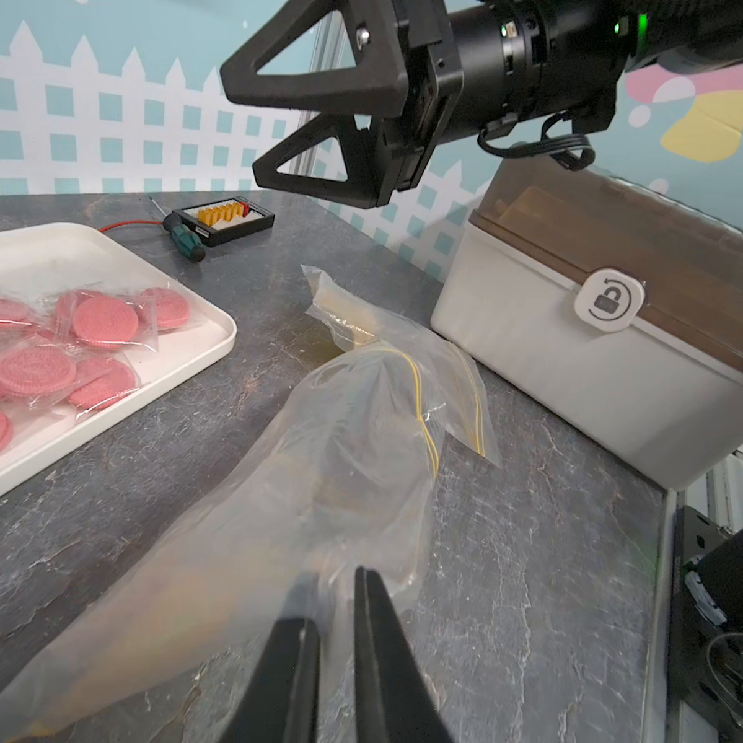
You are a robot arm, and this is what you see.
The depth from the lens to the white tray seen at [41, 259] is 39.4 centimeters.
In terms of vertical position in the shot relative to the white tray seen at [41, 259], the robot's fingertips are further down.
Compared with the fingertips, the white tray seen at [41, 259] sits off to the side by 27.7 centimeters left.
